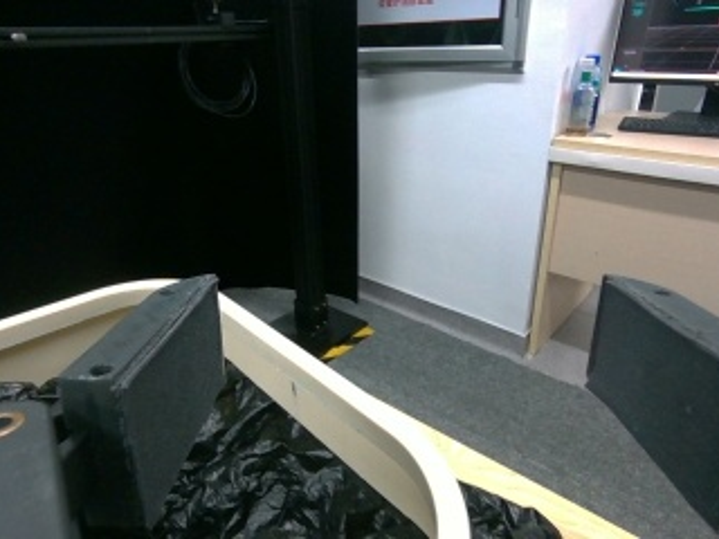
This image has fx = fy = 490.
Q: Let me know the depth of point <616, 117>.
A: 1.51 m.
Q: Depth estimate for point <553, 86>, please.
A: 1.29 m.
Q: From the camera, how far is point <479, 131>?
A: 1.48 m.
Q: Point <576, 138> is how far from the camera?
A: 1.34 m.
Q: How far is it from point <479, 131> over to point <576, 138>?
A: 0.28 m.
